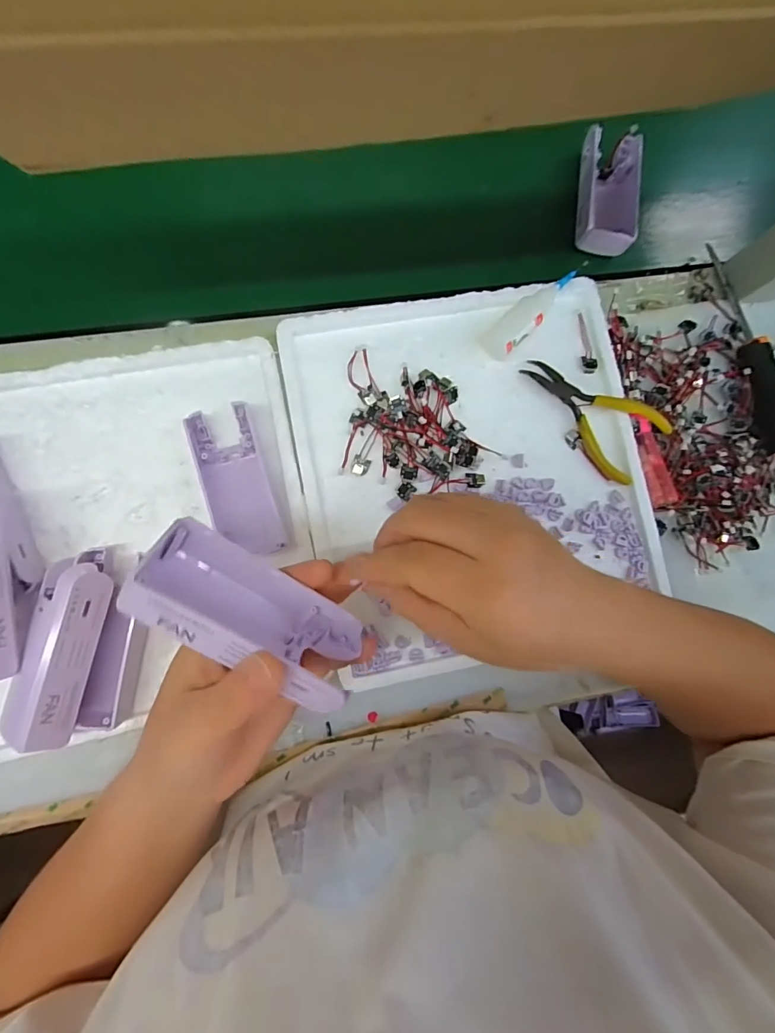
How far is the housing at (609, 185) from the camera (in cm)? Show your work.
Opposite edges: (601, 126), (592, 255)
Real size parallel to the image plane ≈ 11.2 cm
Size in pixels = √((601 - 592)² + (255 - 126)²) = 129 px
Focal length ≈ 450 px
Depth = focal length × real size / size in pixels = 450 × 11.2 / 129 = 39.1 cm
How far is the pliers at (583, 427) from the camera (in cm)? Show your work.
Opposite edges: (521, 371), (672, 430)
Real size parallel to the image plane ≈ 12.5 cm
Size in pixels = √((672 - 521)² + (430 - 371)²) = 162 px
Depth = focal length × real size / size in pixels = 450 × 12.5 / 162 = 34.7 cm
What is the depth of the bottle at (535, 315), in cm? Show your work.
Opposite edges: (488, 355), (575, 270)
Real size parallel to the image plane ≈ 9.3 cm
Size in pixels = √((575 - 488)² + (355 - 270)²) = 122 px
Depth = focal length × real size / size in pixels = 450 × 9.3 / 122 = 34.3 cm
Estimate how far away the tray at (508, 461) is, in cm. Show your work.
Opposite edges: (396, 302), (470, 667)
Real size parallel to the image plane ≈ 27.5 cm
Size in pixels = √((470 - 396)² + (667 - 302)²) = 372 px
Depth = focal length × real size / size in pixels = 450 × 27.5 / 372 = 33.3 cm
